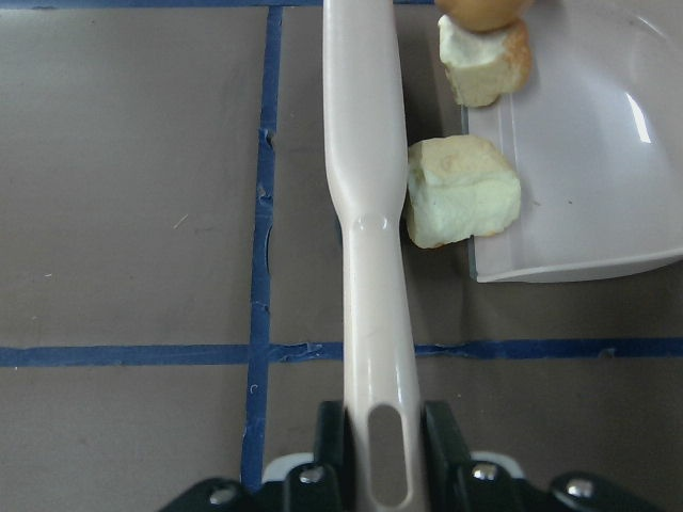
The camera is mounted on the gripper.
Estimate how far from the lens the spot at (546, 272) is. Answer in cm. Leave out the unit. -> 26
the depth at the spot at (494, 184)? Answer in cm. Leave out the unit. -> 24
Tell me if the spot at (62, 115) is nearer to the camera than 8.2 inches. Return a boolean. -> false
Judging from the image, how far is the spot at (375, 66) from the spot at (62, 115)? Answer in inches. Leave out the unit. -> 8
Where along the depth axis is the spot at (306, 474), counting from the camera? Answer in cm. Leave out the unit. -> 11
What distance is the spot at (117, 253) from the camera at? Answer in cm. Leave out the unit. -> 27
